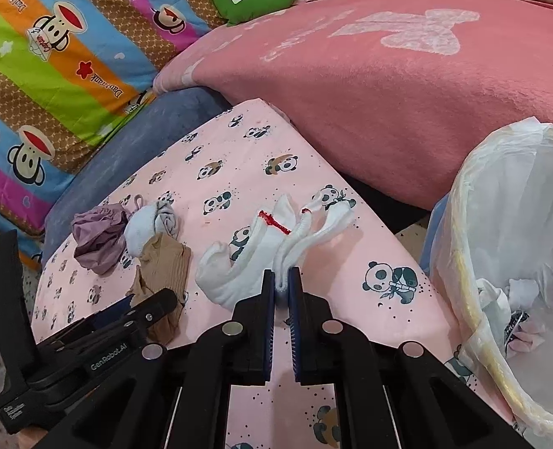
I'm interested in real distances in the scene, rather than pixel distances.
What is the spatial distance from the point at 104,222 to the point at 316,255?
0.254 meters

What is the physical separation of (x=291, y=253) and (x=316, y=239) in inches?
0.68

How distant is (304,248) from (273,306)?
5.8cm

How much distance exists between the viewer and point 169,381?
63 mm

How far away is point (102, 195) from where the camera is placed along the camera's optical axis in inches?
20.64

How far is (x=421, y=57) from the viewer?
0.669 ft

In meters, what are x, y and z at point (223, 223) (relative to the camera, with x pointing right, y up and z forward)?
(-0.050, 0.001, 0.238)

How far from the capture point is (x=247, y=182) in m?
0.257

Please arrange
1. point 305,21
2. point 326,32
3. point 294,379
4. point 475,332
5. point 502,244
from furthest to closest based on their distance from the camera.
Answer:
point 305,21
point 326,32
point 502,244
point 294,379
point 475,332

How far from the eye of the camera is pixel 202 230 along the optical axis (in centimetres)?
24.4

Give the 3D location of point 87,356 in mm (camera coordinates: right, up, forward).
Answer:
(-96, -68, 92)

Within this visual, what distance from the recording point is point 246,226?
8.76 inches

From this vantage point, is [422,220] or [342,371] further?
[422,220]

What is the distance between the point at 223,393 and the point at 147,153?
0.645m

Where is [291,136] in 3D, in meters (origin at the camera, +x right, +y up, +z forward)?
(0.016, 0.099, 0.278)

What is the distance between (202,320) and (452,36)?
42.9cm

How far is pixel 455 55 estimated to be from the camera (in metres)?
0.183

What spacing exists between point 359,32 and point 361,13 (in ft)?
0.573

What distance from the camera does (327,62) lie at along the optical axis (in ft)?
0.935

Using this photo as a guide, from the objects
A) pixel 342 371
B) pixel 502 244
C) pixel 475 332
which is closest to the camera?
pixel 342 371

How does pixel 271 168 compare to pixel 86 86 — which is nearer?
pixel 271 168

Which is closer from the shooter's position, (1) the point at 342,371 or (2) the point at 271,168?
(1) the point at 342,371

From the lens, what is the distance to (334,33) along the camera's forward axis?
0.325 meters
